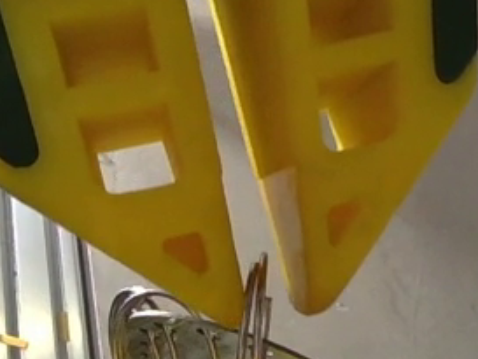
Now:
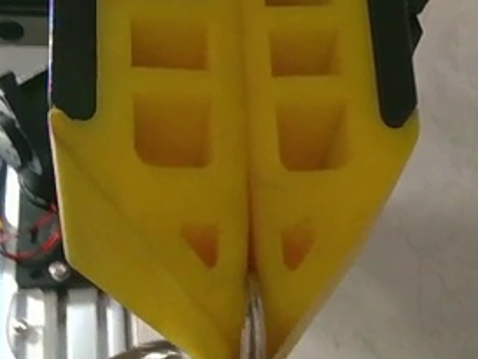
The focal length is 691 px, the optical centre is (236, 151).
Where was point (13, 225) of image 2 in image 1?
out of view
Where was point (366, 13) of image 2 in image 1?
moved
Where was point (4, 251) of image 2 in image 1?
out of view
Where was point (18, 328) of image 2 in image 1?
out of view
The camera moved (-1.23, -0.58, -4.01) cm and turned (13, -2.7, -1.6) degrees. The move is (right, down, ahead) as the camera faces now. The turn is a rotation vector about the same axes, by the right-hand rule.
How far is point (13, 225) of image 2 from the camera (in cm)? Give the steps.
In image 1: out of view, so can't triangulate
Depth by eye ~ 55.6 cm
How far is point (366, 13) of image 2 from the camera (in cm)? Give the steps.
In image 1: it moved, so can't triangulate
Depth by eye ~ 10.0 cm
